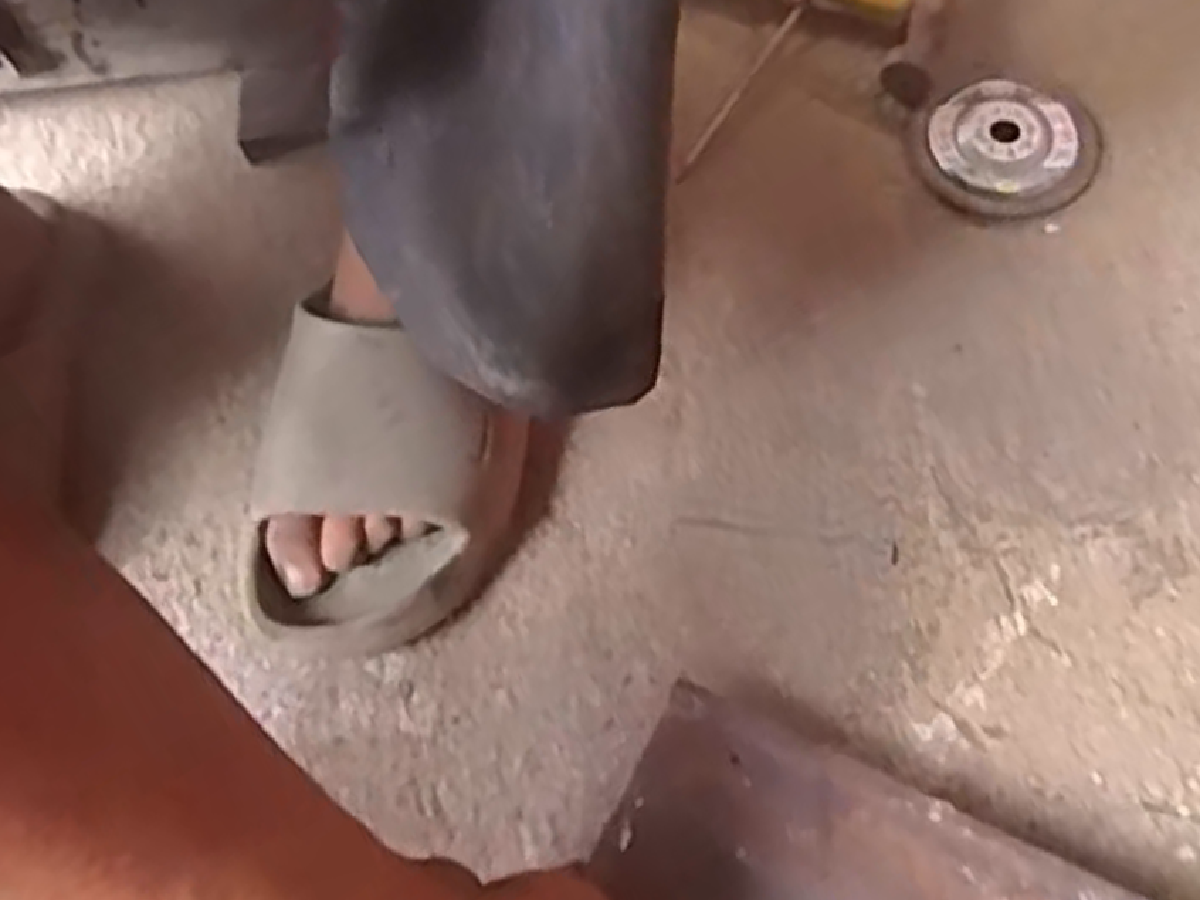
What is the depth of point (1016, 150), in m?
0.585
